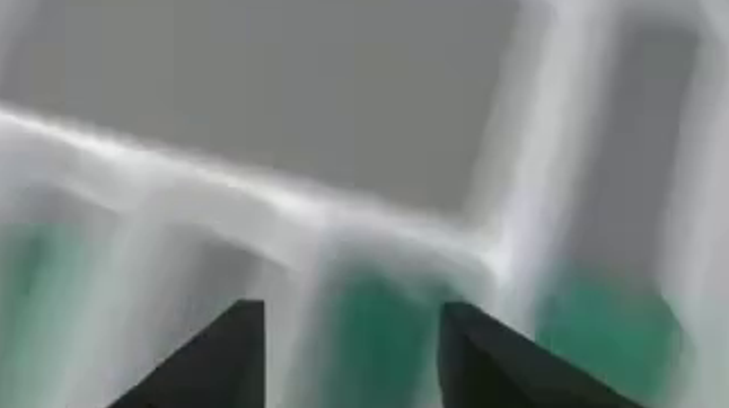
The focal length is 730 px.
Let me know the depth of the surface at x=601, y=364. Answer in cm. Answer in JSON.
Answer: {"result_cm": 20.9}
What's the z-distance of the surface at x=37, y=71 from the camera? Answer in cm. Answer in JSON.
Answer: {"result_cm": 26.2}
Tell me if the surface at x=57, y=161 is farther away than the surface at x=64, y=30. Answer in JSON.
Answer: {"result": false}
